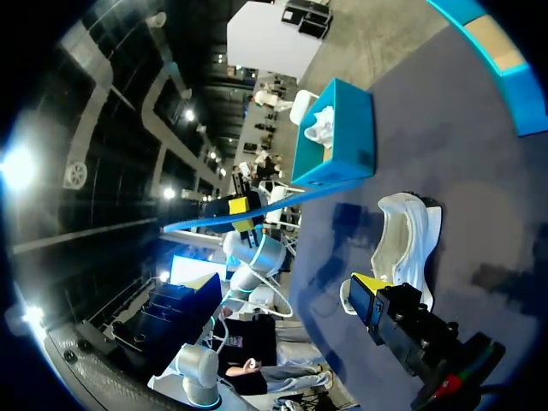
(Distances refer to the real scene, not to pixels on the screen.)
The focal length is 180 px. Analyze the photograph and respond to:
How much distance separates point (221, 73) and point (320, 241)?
7.56m

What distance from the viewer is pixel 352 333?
0.40 m

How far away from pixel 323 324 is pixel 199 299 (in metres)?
0.64

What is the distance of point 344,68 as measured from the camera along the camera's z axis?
2.18 metres

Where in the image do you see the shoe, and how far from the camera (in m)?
(413, 229), 0.226 m

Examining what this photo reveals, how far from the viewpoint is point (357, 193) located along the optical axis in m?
0.53

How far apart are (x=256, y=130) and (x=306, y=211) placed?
6.65 metres

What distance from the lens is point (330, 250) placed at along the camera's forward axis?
643 millimetres

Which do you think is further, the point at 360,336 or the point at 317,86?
the point at 317,86

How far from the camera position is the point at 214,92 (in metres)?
5.88

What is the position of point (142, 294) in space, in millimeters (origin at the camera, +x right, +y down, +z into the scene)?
(-5172, 3043, 4416)

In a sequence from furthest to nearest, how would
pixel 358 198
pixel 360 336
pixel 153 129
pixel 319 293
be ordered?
pixel 153 129 > pixel 319 293 > pixel 358 198 > pixel 360 336

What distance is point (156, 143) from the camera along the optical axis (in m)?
4.54

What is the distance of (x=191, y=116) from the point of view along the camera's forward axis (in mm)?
5870

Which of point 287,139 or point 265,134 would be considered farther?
point 265,134

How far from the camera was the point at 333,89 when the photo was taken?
483 mm

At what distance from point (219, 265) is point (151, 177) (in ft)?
16.48

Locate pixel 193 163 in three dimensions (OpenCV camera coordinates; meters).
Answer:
(-3.893, -1.971, 6.747)
